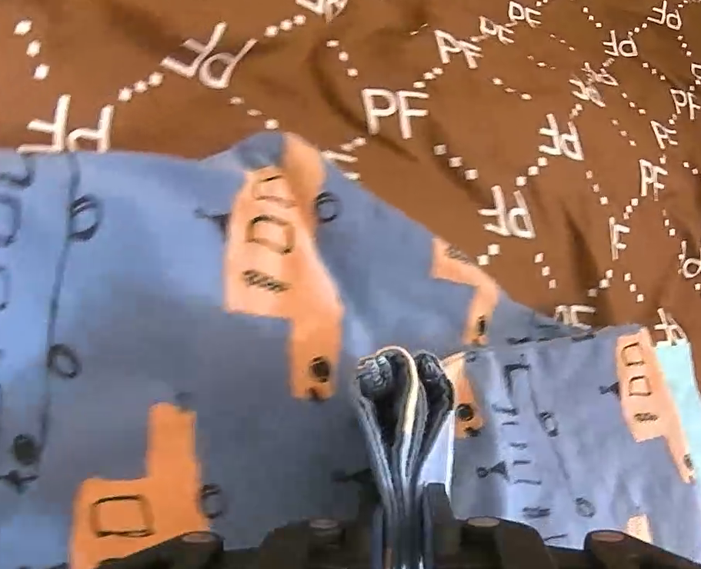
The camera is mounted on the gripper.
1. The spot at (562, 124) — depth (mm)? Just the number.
307
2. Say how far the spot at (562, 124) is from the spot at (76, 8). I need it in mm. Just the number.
259
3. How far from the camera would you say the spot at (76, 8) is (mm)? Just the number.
172
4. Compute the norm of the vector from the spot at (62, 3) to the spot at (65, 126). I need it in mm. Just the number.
47
